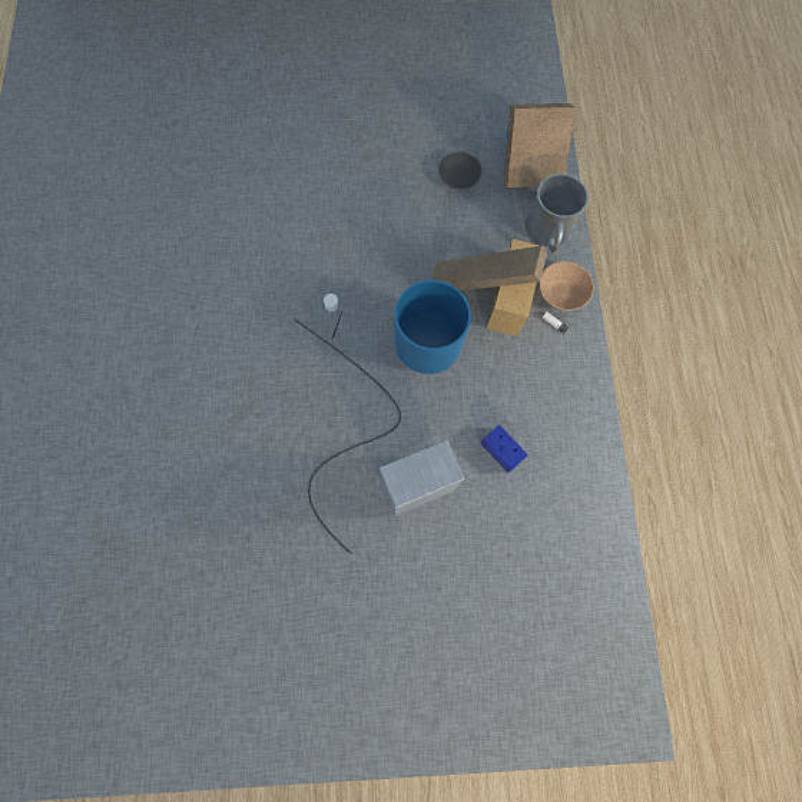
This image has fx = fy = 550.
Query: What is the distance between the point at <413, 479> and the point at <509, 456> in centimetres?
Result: 21.3
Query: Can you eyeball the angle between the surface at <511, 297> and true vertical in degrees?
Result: 90
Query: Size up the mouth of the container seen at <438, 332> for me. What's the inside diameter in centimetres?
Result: 11.5
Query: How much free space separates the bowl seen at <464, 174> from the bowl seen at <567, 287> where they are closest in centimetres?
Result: 22.2
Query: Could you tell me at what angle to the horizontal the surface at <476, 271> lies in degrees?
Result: 39
